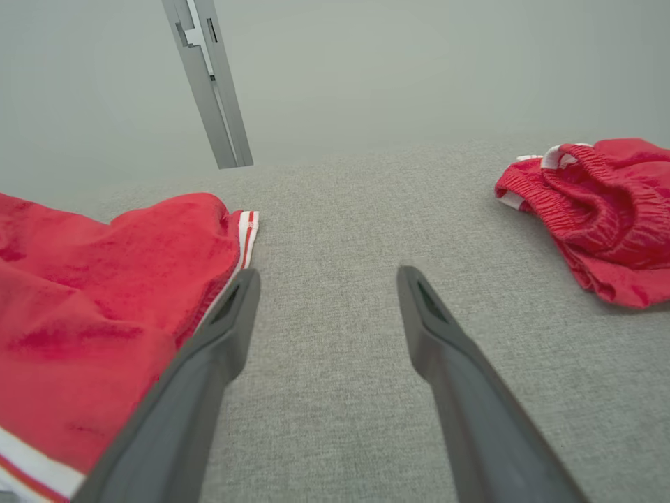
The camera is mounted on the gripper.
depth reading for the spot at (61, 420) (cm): 12
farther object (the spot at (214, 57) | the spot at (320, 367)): spot at (214, 57)
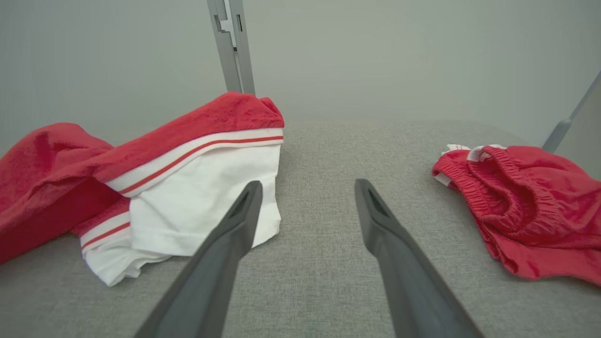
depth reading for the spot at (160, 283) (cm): 17
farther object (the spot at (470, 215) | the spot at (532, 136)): spot at (532, 136)
